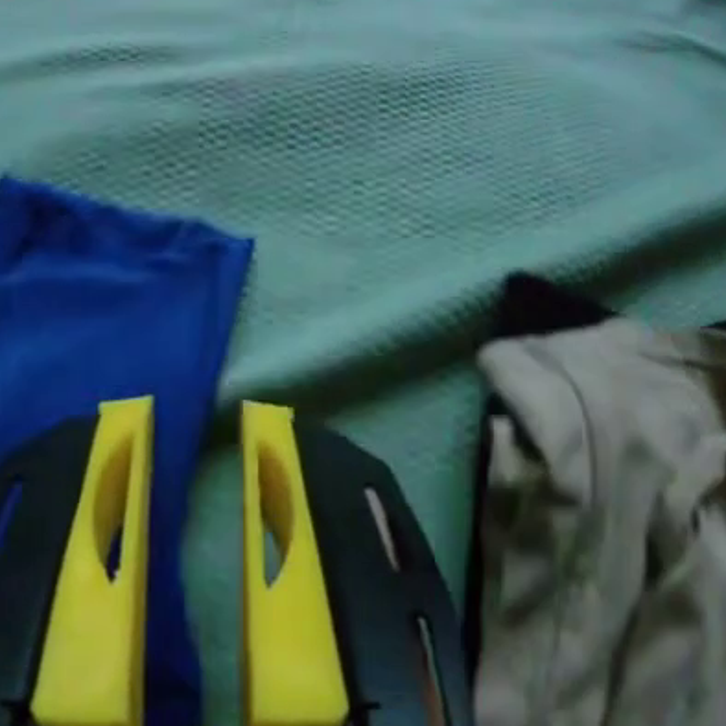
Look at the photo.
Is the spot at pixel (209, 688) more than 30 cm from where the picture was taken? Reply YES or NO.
NO
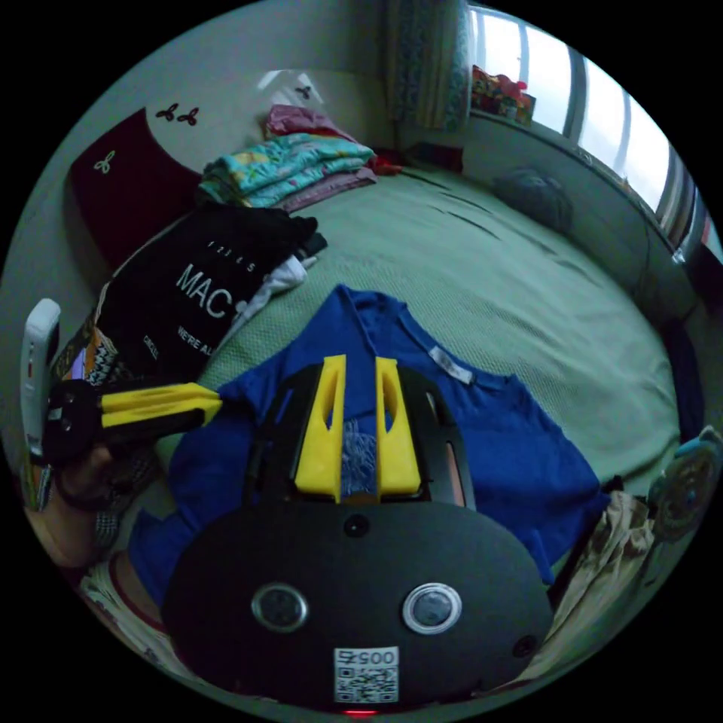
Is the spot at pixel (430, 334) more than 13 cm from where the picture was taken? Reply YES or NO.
YES
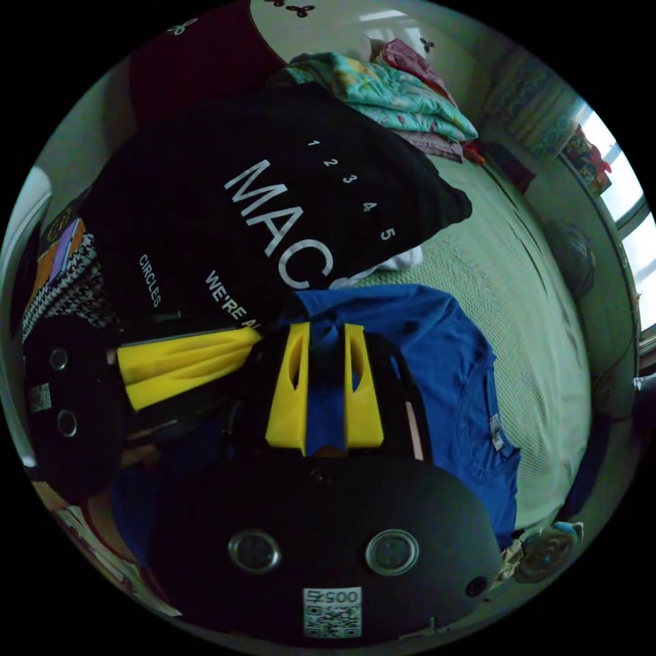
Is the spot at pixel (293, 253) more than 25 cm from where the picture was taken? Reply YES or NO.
NO
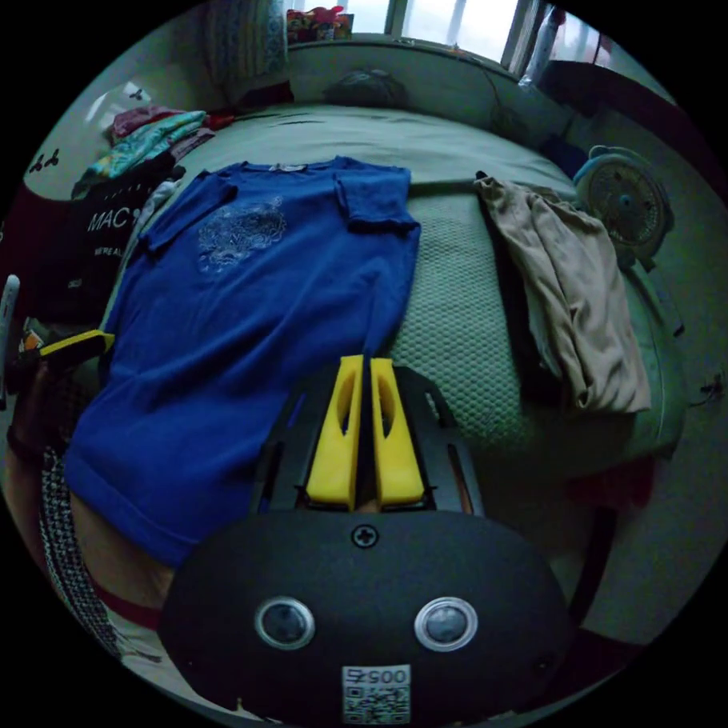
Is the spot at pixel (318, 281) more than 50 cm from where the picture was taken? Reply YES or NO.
NO
